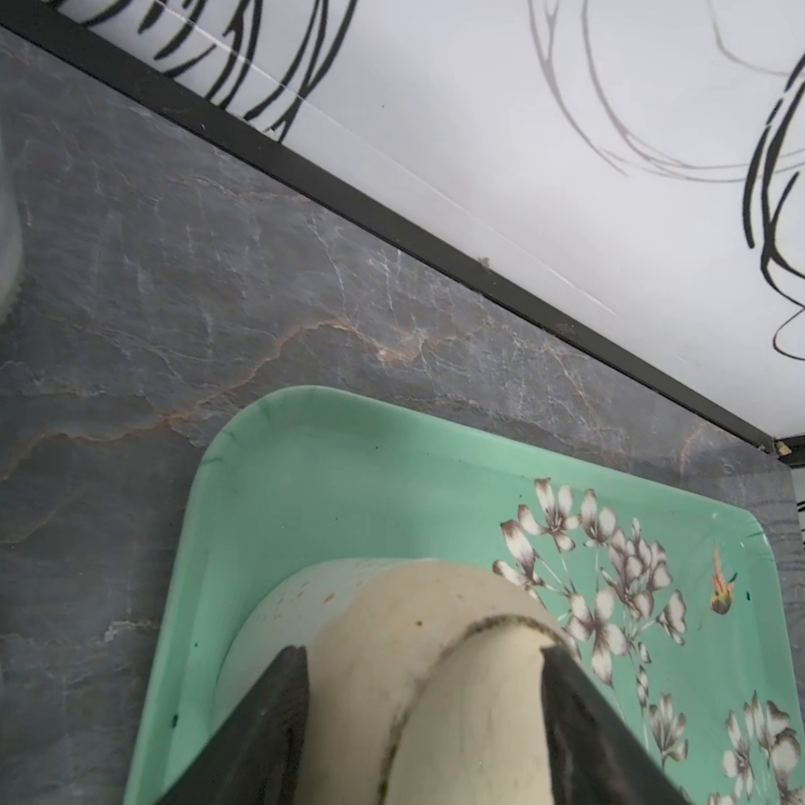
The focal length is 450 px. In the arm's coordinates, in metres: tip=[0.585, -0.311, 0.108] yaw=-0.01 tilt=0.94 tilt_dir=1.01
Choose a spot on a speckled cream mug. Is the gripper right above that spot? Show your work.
Speckled cream mug: at (423, 638)
Going straight down, the gripper lands at: (421, 669)
Error right in the picture: about -0.004 m
Error up in the picture: about 0.007 m
Picture right, in the arm's axes = (cos(yaw), sin(yaw)) = (cos(-0.01), sin(-0.01)) = (1.000, -0.010)
Picture up, in the arm's axes = (-sin(yaw), cos(yaw)) = (0.010, 1.000)
Move = error right * picture right + error up * picture up = -0.004 * (1.000, -0.010) + 0.007 * (0.010, 1.000) = (-0.004, 0.007) m
Goal = tip + move = (0.585, -0.311) + (-0.004, 0.007) = (0.581, -0.304) m
Distance to move = sqrt((-0.004)^2 + 0.007^2) = 0.008 m
Lined up (within 0.02 m)? 0.008 < 0.02, so yes
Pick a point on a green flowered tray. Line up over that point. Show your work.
Green flowered tray: at (333, 473)
Going straight down, the gripper lands at: (421, 669)
Error right in the picture: about 0.020 m, ignoring height (the point only appears left of the landing spot because of the viewpoint)
Error up in the picture: about 0.053 m
Picture right, in the arm's axes = (cos(yaw), sin(yaw)) = (cos(-0.01), sin(-0.01)) = (1.000, -0.010)
Picture up, in the arm's axes = (-sin(yaw), cos(yaw)) = (0.010, 1.000)
Move = error right * picture right + error up * picture up = 0.020 * (1.000, -0.010) + 0.053 * (0.010, 1.000) = (0.021, 0.053) m
Goal = tip + move = (0.585, -0.311) + (0.021, 0.053) = (0.606, -0.258) m
Distance to move = sqrt(0.021^2 + 0.053^2) = 0.057 m
Lined up before moving (within 0.02 m)? 0.057 >= 0.02, so no
